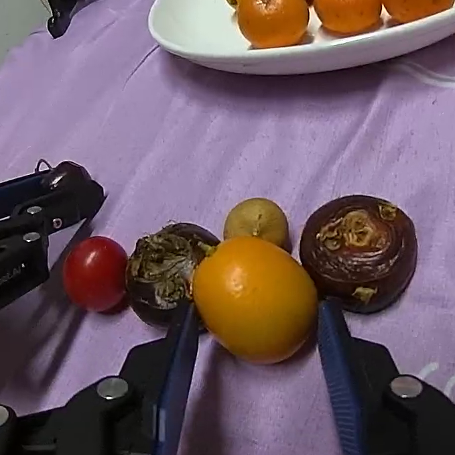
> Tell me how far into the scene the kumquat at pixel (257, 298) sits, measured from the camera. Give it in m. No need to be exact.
0.11 metres
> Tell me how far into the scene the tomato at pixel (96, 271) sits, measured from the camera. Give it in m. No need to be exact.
0.15 metres
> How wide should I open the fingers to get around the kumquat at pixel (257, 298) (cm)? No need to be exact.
4 centimetres
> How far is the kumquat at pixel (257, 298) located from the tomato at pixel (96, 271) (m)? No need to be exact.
0.07 metres
